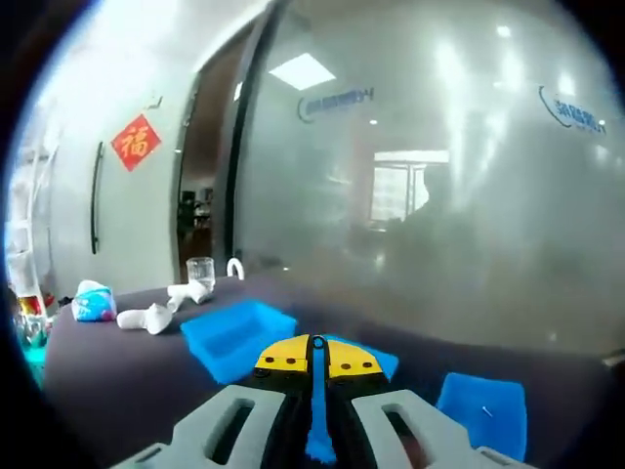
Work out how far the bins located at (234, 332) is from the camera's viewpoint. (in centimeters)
Around 32.3 cm
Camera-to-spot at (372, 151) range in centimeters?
Around 40.8 cm
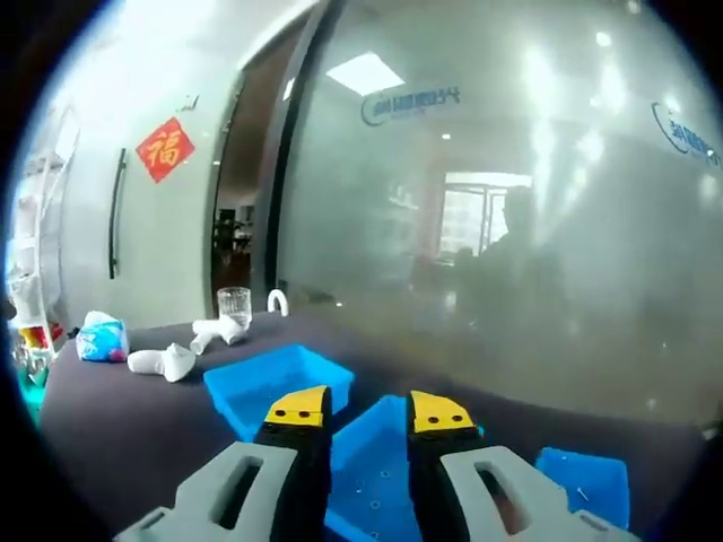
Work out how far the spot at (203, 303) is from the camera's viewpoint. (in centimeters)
Around 128.5 cm
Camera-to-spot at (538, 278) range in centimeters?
Around 30.2 cm
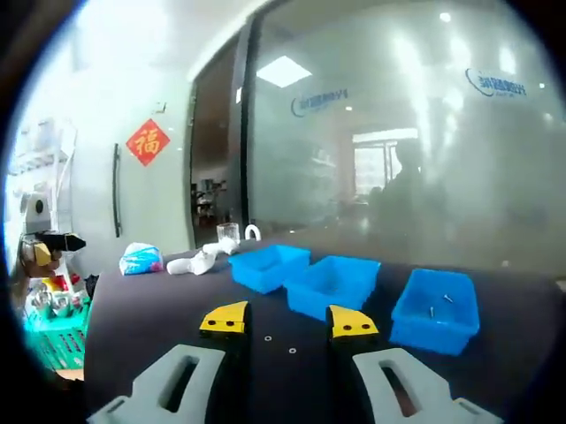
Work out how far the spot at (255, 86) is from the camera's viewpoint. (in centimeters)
Around 76.3 cm
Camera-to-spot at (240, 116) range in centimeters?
Around 78.8 cm
